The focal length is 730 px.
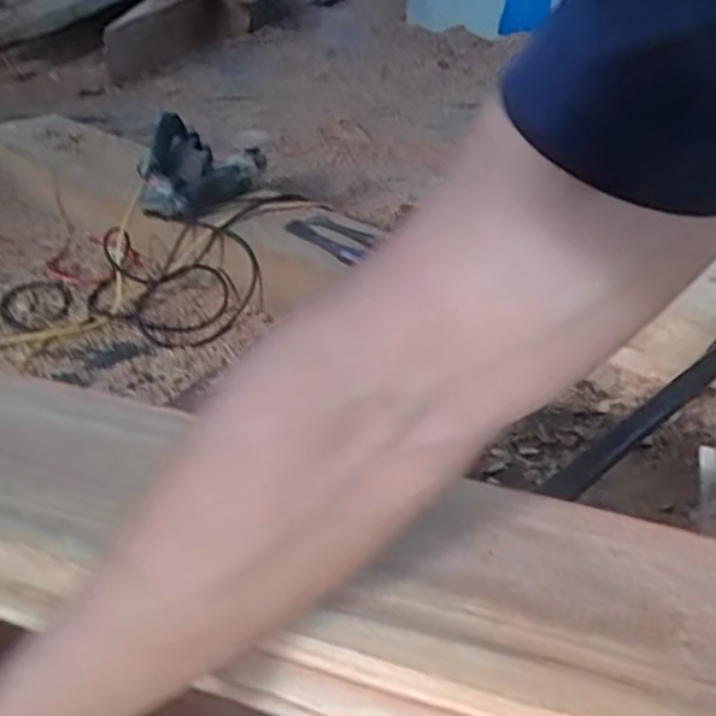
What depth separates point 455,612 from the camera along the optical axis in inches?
18.65

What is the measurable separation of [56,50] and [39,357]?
130.8 centimetres

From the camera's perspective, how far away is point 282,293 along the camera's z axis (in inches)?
55.65

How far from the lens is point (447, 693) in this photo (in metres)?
0.444

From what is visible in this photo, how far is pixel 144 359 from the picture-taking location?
4.494 feet

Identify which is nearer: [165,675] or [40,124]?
[165,675]

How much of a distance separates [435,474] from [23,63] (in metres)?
2.364

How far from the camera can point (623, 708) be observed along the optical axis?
0.423m

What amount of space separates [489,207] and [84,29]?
242.6 centimetres

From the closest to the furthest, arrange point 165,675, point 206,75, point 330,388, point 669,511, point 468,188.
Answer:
point 468,188 → point 330,388 → point 165,675 → point 669,511 → point 206,75

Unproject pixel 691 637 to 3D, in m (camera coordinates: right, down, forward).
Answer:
(0.211, 0.177, 0.462)

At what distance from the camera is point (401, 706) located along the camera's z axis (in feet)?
1.554

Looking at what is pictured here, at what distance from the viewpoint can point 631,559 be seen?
1.681 feet

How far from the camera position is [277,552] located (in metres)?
0.260

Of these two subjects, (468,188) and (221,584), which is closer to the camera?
(468,188)

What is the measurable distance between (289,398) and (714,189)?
0.462ft

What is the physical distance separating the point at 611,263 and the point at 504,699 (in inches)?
12.81

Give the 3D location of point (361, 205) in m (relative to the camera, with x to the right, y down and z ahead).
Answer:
(0.008, -0.429, 2.053)

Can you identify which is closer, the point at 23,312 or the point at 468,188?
the point at 468,188

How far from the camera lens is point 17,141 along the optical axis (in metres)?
1.747

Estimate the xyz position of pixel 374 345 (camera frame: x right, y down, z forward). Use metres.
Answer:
(0.005, -0.004, 0.237)

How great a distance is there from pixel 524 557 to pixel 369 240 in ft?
3.371

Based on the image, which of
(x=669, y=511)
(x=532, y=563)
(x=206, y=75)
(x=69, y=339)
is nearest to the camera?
(x=532, y=563)
